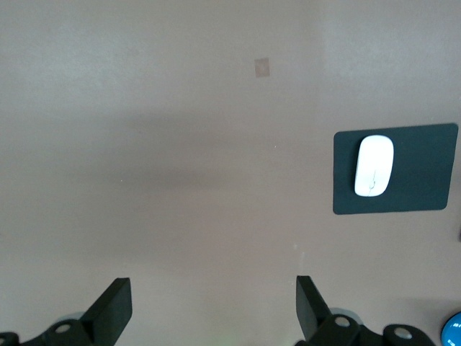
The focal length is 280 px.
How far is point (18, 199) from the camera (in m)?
0.598
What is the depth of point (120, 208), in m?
0.582
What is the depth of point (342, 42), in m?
0.448
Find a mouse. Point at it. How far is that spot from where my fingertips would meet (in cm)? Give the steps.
Where the fingertips would meet: at (215, 281), depth ≈ 16.4 cm
Mouse: at (374, 166), depth ≈ 48.6 cm
Ahead = object depth − fingertip depth = 48.6 − 16.4 = 32.2 cm
Right of the fingertips ≈ 25.8 cm
Down from the fingertips ≈ -8.0 cm
Straight-line distance = √(ahead² + right² + down²) = √(32.2² + 25.8² + (-8.0)²) = 42.0 cm
